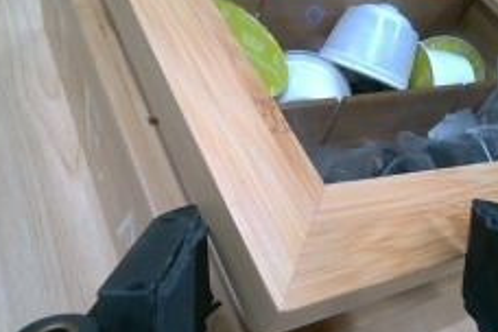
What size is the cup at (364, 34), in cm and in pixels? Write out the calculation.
Real size ~ 3.9 cm
Opposite edges: (336, 23), (413, 55)
Apparent size = sqrt((413 - 336)**2 + (55 - 23)**2) = 83 px
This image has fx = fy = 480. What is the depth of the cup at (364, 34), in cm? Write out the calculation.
Distance = focal length * real size / apparent size = 480 * 3.9 / 83 = 22.6 cm
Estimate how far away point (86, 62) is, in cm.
16.4
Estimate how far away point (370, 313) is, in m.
0.12
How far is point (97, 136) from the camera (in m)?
0.18
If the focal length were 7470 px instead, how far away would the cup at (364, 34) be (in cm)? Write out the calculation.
Distance = focal length * real size / apparent size = 7470 * 3.9 / 83 = 351.0 cm
